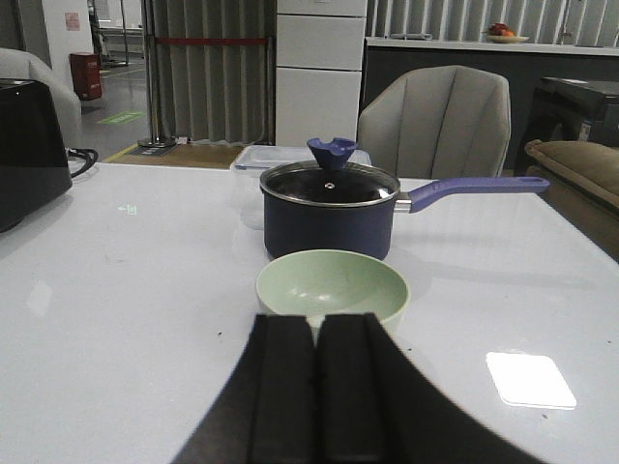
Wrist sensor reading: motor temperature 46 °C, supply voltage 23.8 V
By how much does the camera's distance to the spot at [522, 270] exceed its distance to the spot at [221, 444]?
51.2 cm
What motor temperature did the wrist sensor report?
The wrist sensor reported a motor temperature of 46 °C.
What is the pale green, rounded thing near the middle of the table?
A bowl
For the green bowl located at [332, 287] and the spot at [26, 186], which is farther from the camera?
the spot at [26, 186]
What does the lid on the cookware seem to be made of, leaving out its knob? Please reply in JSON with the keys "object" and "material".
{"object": "lid", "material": "glass"}
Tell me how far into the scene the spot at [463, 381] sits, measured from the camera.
39.5 cm
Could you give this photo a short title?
Cookware on a White Table
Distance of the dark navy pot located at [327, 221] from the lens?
51.8 cm
